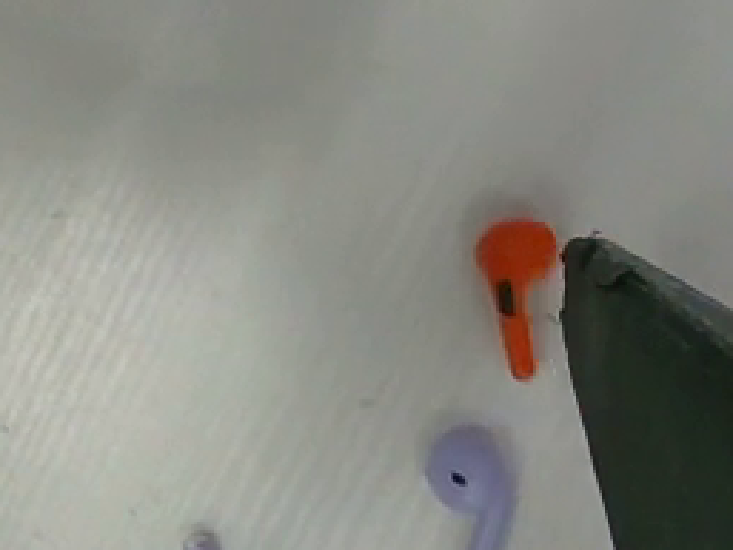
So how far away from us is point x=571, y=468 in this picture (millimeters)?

240 millimeters

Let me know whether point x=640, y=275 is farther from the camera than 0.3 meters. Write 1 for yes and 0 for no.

0

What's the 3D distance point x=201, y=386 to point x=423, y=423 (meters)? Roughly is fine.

0.05 meters

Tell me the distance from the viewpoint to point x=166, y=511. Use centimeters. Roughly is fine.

25 centimeters

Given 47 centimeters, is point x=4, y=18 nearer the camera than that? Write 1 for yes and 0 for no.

1

